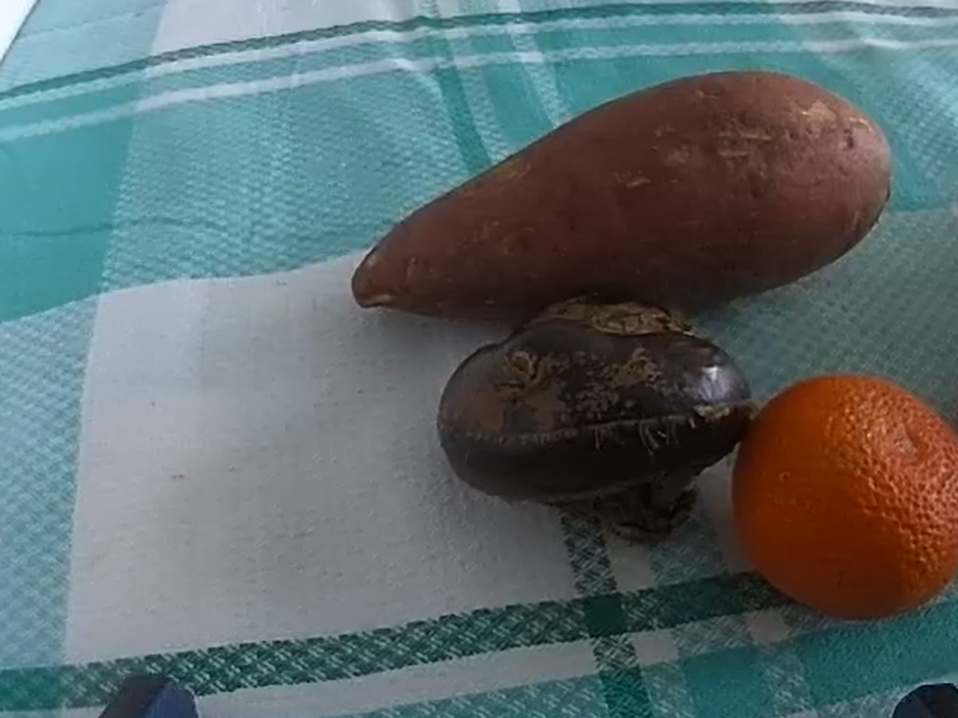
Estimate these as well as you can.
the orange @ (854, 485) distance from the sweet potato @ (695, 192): 5.3 cm
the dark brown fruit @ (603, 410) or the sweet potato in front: the dark brown fruit
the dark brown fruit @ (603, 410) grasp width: 3.8 cm
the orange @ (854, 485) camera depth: 11.1 cm
